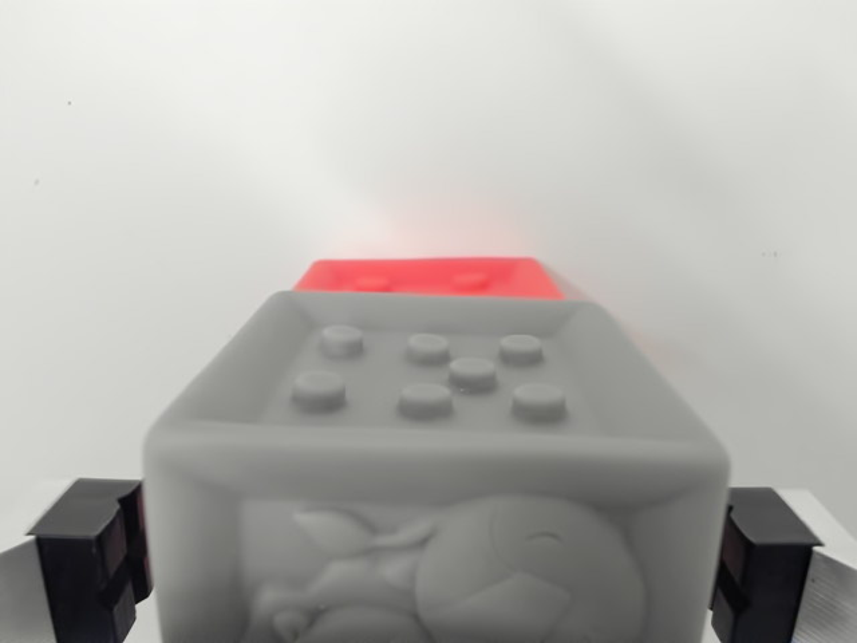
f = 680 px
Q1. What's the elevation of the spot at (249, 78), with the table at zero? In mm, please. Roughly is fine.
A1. 0

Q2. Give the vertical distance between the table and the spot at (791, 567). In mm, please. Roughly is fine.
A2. 87

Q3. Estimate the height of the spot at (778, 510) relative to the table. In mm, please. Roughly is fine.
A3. 77

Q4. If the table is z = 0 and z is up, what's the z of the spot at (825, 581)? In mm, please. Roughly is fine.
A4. 90

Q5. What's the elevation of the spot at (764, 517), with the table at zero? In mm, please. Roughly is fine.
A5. 79

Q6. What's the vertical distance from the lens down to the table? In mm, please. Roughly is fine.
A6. 164

